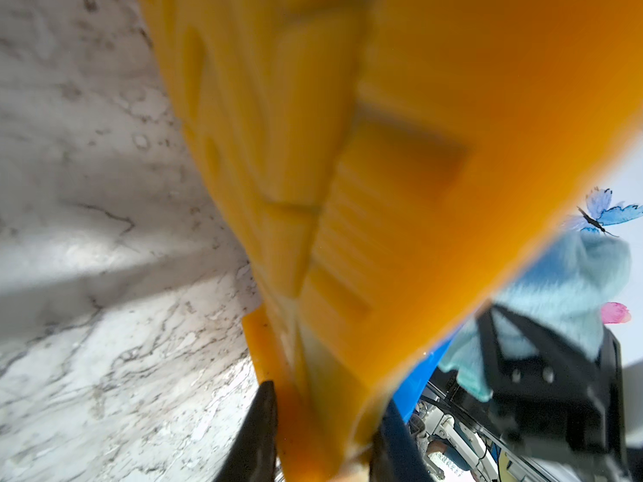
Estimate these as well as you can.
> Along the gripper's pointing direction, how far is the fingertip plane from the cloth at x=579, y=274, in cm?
8.8
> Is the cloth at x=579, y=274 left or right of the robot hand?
right
